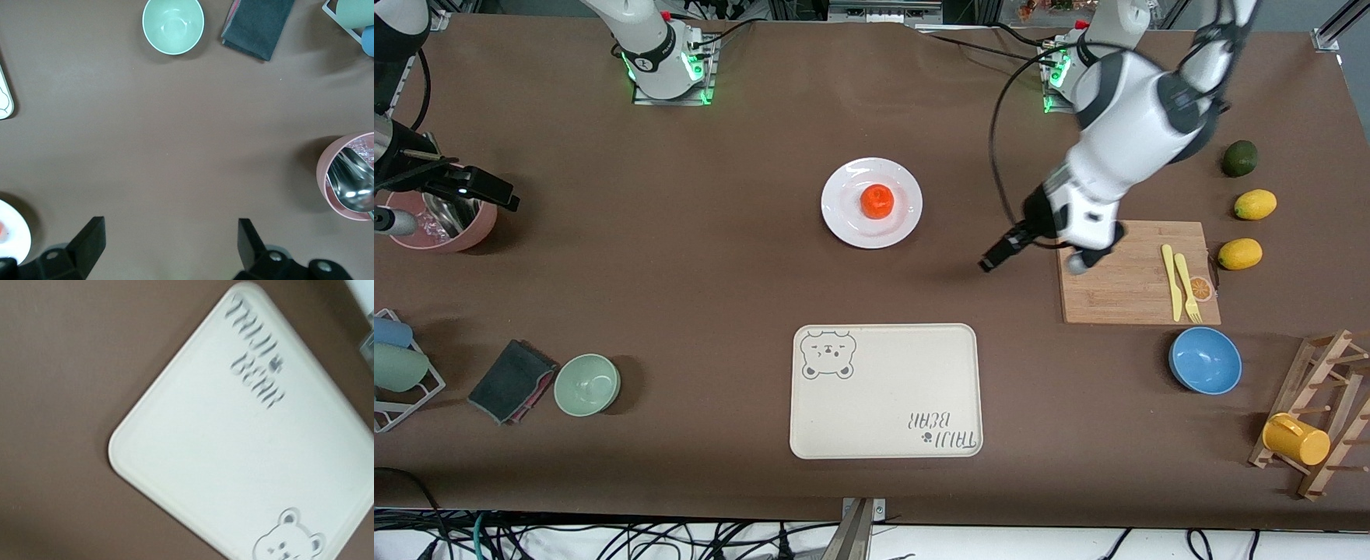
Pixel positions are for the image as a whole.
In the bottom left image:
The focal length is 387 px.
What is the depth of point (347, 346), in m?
0.52
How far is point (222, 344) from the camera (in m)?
0.45
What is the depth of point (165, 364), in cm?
42.8
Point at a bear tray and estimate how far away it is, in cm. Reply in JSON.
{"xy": [248, 454], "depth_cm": 49.3}
